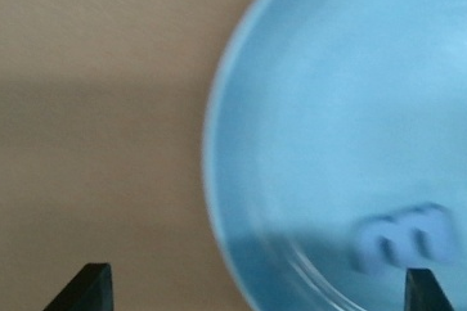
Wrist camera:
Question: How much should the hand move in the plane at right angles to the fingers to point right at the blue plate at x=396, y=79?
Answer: Just 2.0 in to the right and 2.7 in up.

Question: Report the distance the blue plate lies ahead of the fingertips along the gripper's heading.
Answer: Something like 1.5 in.

